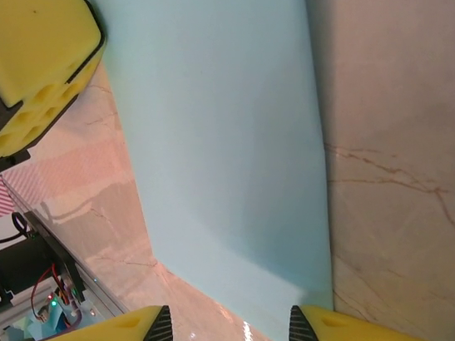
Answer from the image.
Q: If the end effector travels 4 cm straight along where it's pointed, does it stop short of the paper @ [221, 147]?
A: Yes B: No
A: B: No
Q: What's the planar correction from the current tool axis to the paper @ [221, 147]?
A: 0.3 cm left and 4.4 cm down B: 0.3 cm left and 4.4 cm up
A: B: 0.3 cm left and 4.4 cm up
